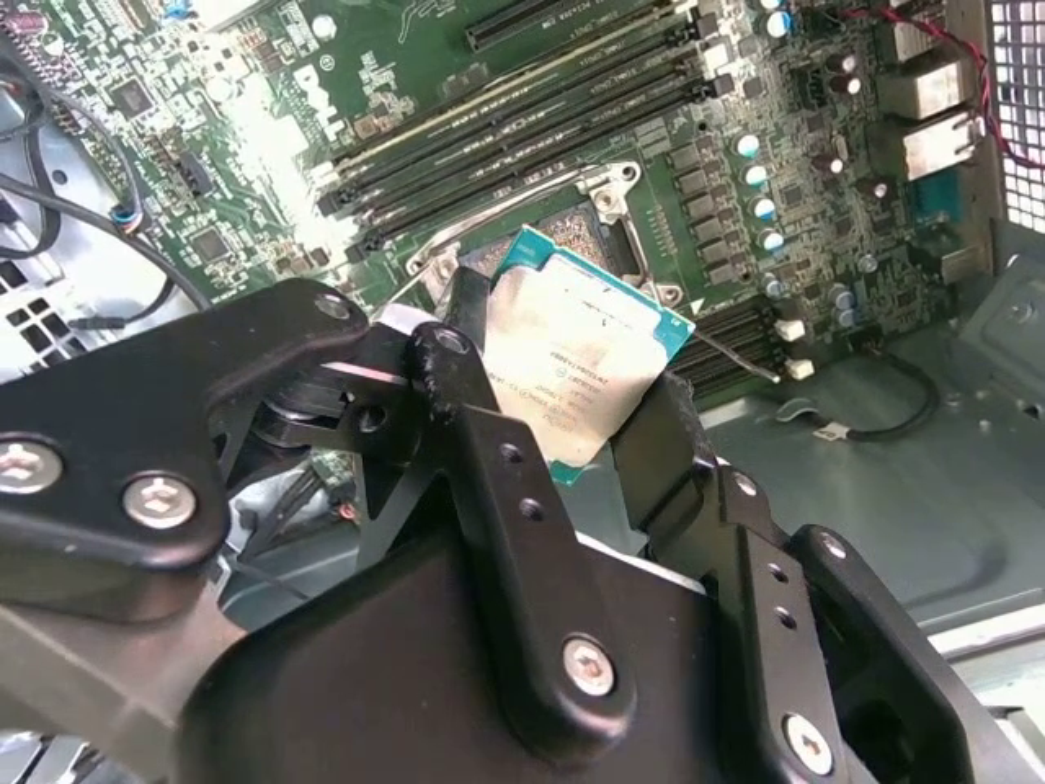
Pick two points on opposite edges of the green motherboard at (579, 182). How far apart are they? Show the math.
Physical size ≈ 31.9 cm
Opposite edges: (144, 182), (952, 182)
Size in pixels = 952 - 144 = 808 px
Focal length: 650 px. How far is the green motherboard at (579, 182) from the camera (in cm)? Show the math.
Distance = focal length · physical size / size in pixels = 650 · 31.9 / 808 = 25.7 cm
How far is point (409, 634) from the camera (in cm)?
6.6
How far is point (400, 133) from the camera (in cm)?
24.6
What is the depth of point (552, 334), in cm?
14.5
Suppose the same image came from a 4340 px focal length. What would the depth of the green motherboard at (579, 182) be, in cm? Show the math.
Distance = focal length · physical size / size in pixels = 4340 · 31.9 / 808 = 171.3 cm
